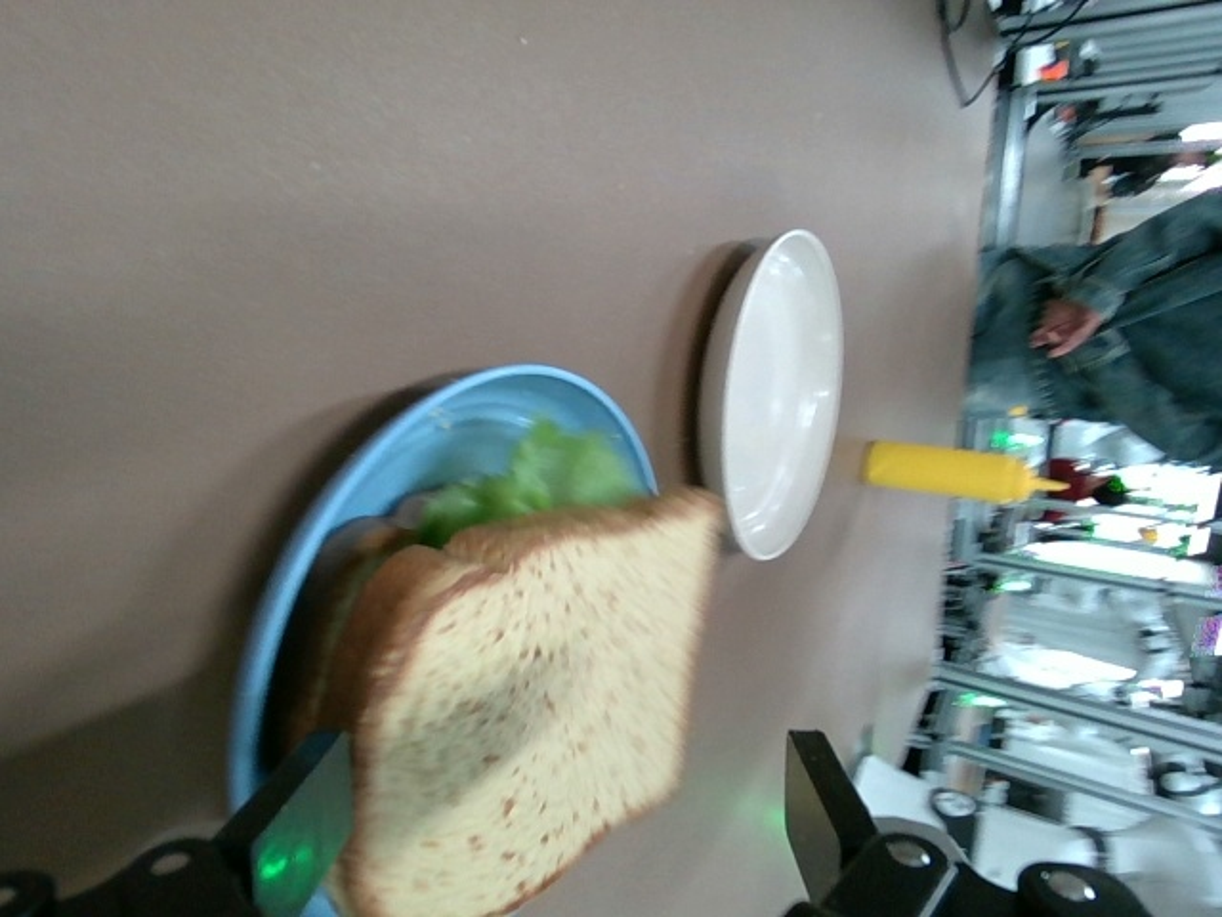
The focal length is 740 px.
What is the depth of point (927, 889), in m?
0.10
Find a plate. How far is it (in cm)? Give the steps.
Location: (774, 362)
Edges: (756, 558), (783, 233)
Size in the image = sqrt((783 - 756)**2 + (558 - 233)**2) = 326 px
Physical size ~ 19.6 cm
Depth = focal length * physical size / size in the image = 740 * 19.6 / 326 = 44.5 cm
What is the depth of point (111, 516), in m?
0.16
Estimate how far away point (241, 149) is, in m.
0.18
